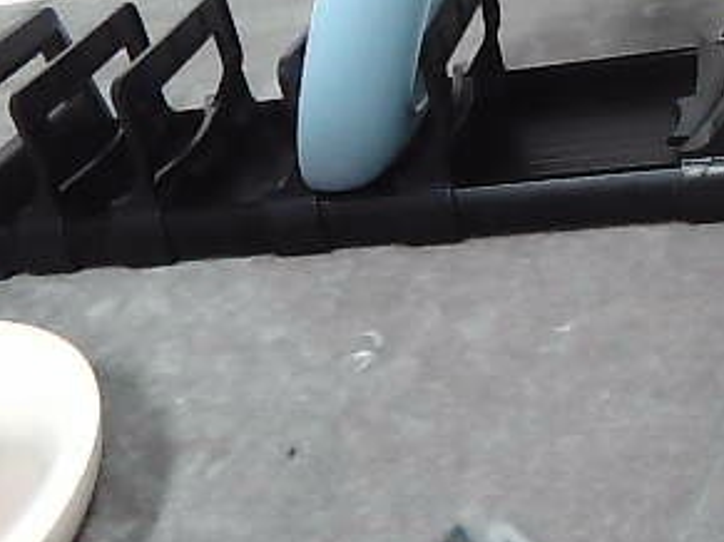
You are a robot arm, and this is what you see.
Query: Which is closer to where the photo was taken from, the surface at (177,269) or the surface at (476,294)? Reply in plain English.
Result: The surface at (476,294), by the look of it.
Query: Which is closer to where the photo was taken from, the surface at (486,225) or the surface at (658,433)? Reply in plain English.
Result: The surface at (658,433), by the look of it.
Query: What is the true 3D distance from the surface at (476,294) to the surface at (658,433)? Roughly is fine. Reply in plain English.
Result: Best guess: 104 mm.
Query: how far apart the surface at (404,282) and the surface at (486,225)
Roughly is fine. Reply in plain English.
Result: That's roughly 40 mm.
